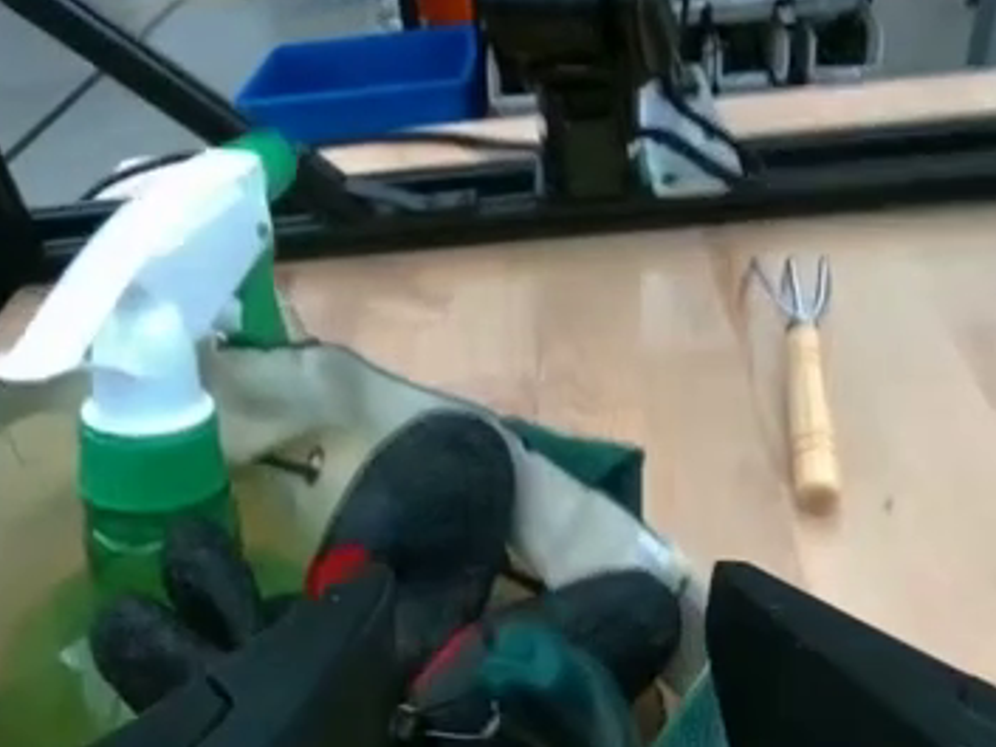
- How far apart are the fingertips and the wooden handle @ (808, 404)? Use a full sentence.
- The gap from the gripper tips to the wooden handle @ (808, 404) is around 0.297 metres.
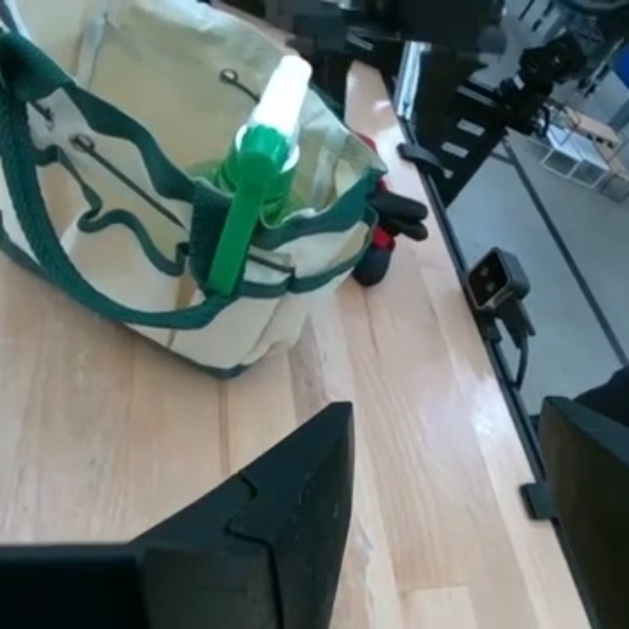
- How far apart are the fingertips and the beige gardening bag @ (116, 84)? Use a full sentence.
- The gap from the gripper tips to the beige gardening bag @ (116, 84) is around 0.320 metres.
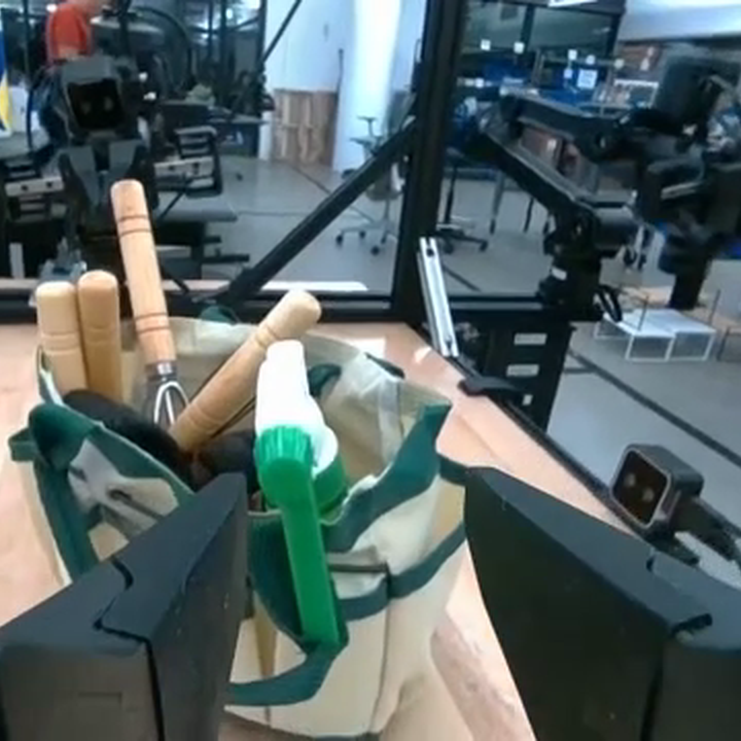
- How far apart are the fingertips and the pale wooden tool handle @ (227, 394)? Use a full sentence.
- The gap from the gripper tips to the pale wooden tool handle @ (227, 394) is around 0.182 metres.
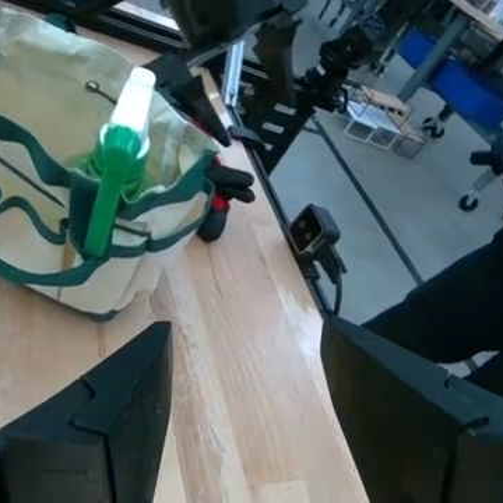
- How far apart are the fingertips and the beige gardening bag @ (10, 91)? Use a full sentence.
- The gap from the gripper tips to the beige gardening bag @ (10, 91) is around 0.313 metres.
